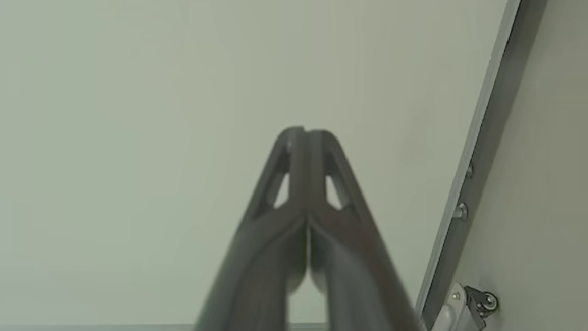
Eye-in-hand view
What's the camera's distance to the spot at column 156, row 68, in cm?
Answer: 78.0 cm
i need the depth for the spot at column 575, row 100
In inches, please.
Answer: 28.8 in
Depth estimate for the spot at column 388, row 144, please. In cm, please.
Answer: 89.9 cm
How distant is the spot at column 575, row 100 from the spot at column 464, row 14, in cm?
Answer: 20.6 cm
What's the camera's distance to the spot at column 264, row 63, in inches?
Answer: 31.1 in
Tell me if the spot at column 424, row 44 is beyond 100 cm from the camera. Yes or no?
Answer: No
